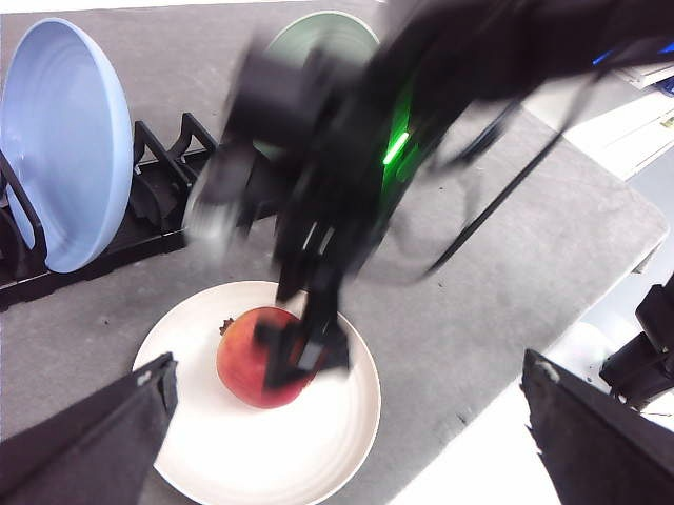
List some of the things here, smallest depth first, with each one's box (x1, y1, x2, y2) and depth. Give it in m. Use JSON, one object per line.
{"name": "white plate", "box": [134, 282, 381, 505], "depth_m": 0.372}
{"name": "white plate", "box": [0, 18, 133, 272], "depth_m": 0.430}
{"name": "black dish rack", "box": [0, 113, 218, 311], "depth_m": 0.533}

